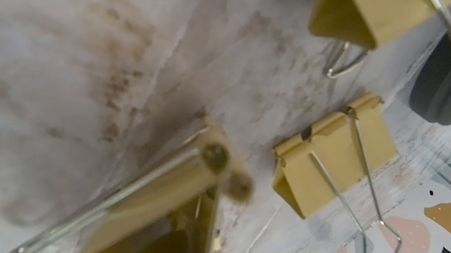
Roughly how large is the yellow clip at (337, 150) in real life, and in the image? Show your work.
Actual span ≈ 5.2 cm
Opposite edges: (277, 192), (383, 119)
Apparent span = √((383 - 277)² + (192 - 119)²) = 129 px
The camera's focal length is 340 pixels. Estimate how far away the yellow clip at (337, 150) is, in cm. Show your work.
Distance = focal length × actual span / apparent span = 340 × 5.2 / 129 = 13.7 cm
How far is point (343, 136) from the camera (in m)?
0.133
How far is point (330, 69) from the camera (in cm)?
11.4
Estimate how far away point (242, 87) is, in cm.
9.5
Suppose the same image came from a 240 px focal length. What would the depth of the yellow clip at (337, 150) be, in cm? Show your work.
Distance = focal length × actual span / apparent span = 240 × 5.2 / 129 = 9.7 cm
